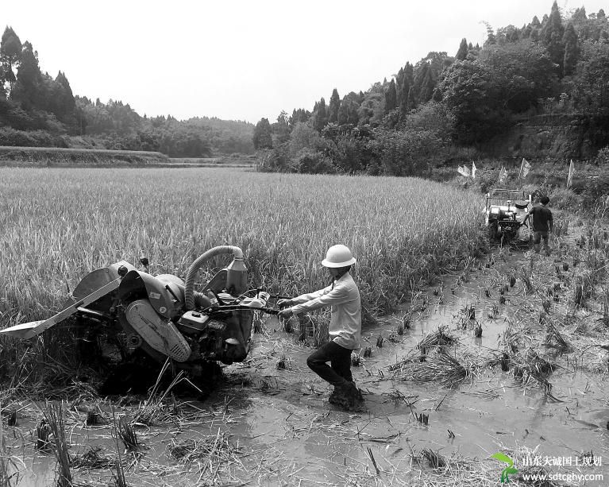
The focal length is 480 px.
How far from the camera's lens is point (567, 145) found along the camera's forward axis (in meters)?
33.5

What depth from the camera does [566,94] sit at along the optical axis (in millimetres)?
35969

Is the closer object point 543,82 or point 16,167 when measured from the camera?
point 16,167

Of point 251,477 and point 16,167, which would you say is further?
point 16,167

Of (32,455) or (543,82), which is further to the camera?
(543,82)

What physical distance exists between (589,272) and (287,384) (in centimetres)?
577

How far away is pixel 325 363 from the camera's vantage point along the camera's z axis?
11.8 ft

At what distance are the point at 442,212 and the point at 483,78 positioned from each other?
32.6 m

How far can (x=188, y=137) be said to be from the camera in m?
72.9

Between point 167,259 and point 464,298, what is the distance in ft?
13.0

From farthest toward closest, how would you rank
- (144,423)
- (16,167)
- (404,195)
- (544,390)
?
(16,167) → (404,195) → (544,390) → (144,423)

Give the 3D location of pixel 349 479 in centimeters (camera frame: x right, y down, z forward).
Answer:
(25, 131, 266)

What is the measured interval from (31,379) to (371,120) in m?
53.6

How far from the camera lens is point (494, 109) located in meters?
39.0

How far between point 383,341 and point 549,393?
1.62 meters

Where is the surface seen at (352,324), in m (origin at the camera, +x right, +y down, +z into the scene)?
(0.36, 0.61, 3.59)

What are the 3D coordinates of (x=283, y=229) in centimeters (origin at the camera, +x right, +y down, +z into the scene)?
(-34, -22, 749)

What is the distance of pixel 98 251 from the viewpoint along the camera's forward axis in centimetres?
532

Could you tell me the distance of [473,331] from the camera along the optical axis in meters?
5.26

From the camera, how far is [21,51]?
5144 cm

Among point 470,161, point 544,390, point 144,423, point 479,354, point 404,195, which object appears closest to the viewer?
point 144,423

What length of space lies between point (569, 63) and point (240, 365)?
48.1 m

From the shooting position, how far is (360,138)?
130 feet
